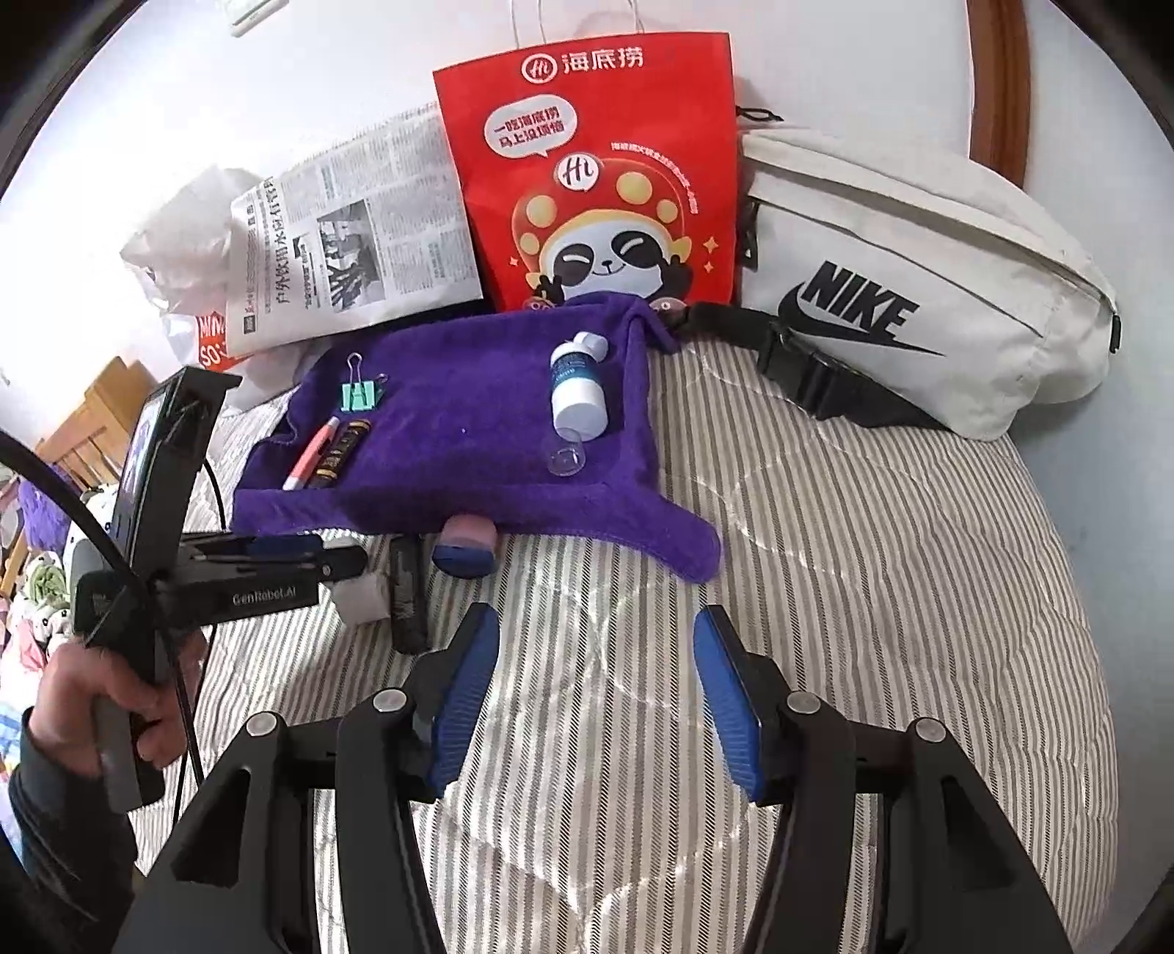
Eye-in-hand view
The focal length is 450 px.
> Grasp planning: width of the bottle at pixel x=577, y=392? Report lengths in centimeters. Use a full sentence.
From the image, the width of the bottle at pixel x=577, y=392 is estimated at 3.3 centimeters.
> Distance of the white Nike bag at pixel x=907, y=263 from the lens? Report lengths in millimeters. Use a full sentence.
Seen from the camera, the white Nike bag at pixel x=907, y=263 lies at a depth of 226 millimeters.
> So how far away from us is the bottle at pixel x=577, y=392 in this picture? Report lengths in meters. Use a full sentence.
In camera coordinates, the bottle at pixel x=577, y=392 has a depth of 0.290 meters.
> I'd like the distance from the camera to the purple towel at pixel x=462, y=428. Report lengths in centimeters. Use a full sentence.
The camera is separated from the purple towel at pixel x=462, y=428 by 33.6 centimeters.
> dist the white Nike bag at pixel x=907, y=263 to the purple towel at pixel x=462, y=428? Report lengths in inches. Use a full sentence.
The segment joining the white Nike bag at pixel x=907, y=263 and the purple towel at pixel x=462, y=428 has a length of 13.9 inches.
